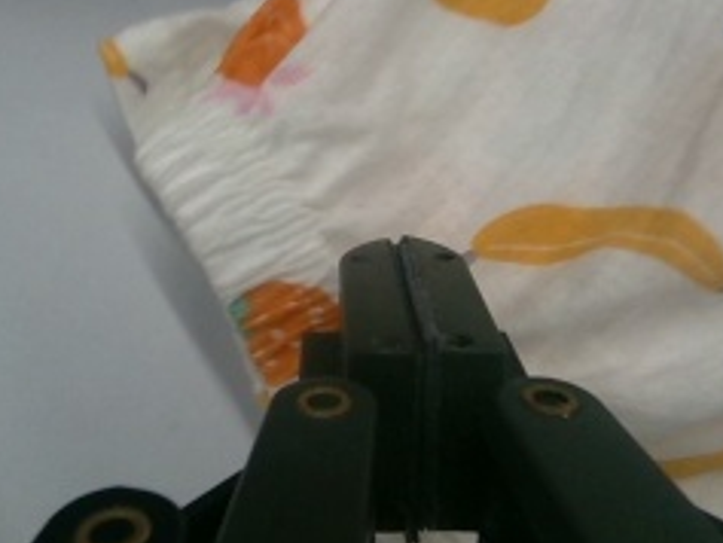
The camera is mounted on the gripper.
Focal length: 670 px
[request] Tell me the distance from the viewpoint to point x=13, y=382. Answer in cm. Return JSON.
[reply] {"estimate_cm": 14.1}
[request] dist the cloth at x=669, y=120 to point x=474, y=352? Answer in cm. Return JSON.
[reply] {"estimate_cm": 6.0}
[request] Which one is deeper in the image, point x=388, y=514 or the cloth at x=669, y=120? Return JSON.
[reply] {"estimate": "cloth at x=669, y=120"}
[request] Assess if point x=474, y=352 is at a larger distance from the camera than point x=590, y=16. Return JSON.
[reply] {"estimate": false}
